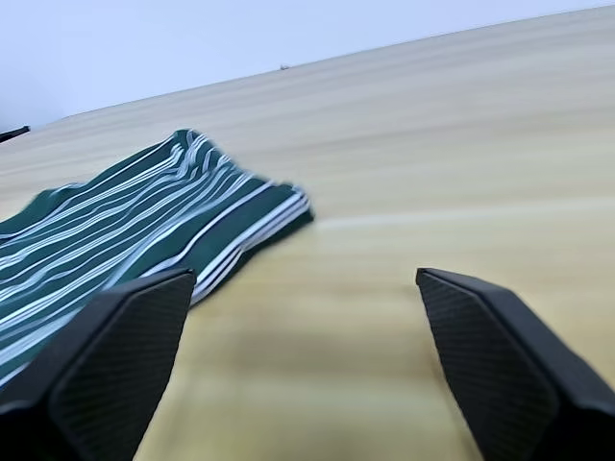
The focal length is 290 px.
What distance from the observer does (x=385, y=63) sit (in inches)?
15.52

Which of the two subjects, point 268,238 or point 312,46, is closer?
point 268,238

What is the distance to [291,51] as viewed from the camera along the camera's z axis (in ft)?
1.631

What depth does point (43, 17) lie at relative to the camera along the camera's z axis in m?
0.567

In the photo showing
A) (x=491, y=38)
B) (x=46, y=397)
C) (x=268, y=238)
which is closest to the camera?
(x=46, y=397)

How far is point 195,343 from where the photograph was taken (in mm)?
124

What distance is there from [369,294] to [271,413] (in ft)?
0.188

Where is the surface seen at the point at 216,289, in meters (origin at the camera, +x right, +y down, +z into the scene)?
(-0.044, 0.021, 0.144)

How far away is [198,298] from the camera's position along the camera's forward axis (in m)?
0.137

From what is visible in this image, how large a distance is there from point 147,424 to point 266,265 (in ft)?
0.281

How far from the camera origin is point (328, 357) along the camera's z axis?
0.106 metres

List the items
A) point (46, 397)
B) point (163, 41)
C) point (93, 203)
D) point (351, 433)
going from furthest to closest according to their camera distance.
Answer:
point (163, 41)
point (93, 203)
point (351, 433)
point (46, 397)

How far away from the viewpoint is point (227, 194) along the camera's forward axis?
0.180 metres

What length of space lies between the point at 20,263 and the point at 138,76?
545 mm

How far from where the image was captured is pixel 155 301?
0.251ft

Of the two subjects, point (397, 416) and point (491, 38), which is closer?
point (397, 416)

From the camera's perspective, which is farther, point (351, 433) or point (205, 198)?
point (205, 198)

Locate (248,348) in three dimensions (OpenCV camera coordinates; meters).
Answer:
(-0.023, 0.040, 0.116)

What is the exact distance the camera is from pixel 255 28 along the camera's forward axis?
489mm

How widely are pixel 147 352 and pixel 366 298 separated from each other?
8.0 cm

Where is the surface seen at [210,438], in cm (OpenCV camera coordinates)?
(-3.1, 6.2, 9.5)

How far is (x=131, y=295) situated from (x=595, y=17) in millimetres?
567

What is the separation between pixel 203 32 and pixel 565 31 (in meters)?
0.532
